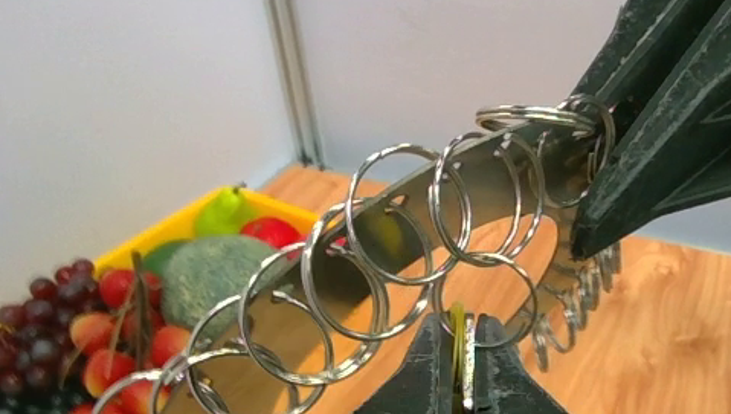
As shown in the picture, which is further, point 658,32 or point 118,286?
point 118,286

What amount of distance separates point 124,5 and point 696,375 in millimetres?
686

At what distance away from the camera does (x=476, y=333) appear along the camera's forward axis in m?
0.125

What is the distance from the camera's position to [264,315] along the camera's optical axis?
103 mm

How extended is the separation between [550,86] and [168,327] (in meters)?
0.500

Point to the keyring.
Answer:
(414, 208)

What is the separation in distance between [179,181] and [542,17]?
1.564 feet

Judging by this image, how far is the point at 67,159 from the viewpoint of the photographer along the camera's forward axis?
0.727 m

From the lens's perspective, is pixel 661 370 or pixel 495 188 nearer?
pixel 495 188

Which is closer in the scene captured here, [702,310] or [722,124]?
[722,124]

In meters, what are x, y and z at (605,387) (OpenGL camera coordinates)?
(0.214, -0.161, -0.559)

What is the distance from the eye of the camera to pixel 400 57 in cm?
87.9

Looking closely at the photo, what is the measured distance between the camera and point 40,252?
717mm

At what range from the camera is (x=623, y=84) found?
0.135 meters

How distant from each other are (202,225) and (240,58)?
0.246 meters

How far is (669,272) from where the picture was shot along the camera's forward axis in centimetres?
67.7

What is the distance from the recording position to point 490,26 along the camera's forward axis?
2.584 ft

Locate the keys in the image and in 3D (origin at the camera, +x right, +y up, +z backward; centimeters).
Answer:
(464, 356), at (1.7, -2.6, -11.4)

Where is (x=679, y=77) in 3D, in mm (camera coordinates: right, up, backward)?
(64, 27, -129)
